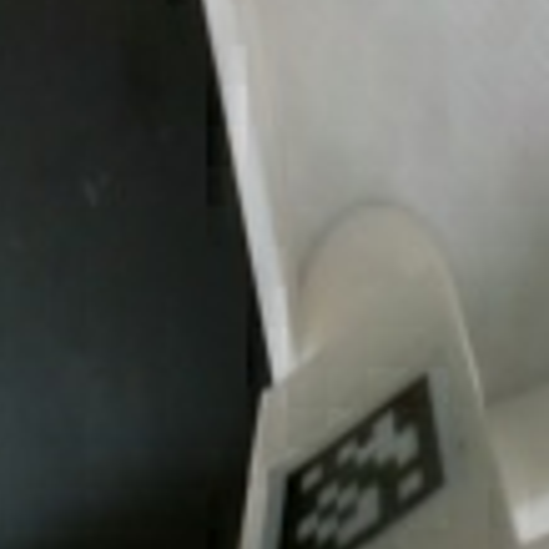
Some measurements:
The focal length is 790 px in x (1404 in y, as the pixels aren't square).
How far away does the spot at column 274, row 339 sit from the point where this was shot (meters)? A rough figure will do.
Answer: The spot at column 274, row 339 sits about 0.13 meters away.
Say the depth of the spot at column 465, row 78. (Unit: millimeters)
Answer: 145 millimeters.
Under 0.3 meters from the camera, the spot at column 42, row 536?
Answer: yes
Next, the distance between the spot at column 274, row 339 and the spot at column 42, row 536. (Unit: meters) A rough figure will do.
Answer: It comes to 0.07 meters.
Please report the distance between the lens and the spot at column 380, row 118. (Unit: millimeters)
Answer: The depth is 148 millimeters.
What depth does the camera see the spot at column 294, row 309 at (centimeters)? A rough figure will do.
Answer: Its depth is about 14 centimeters.
